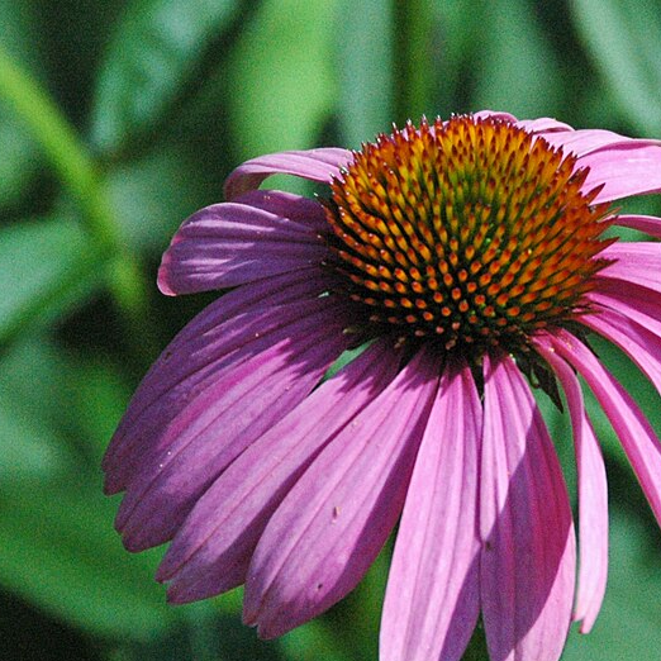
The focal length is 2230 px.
object width the flower disc floret at (x=464, y=234): 0.033m
est. distance the drooping petal at (x=434, y=559) to the flower disc floret at (x=464, y=234): 0.053m
depth order the flower disc floret at (x=464, y=234) vs the drooping petal at (x=434, y=559) - farther: the flower disc floret
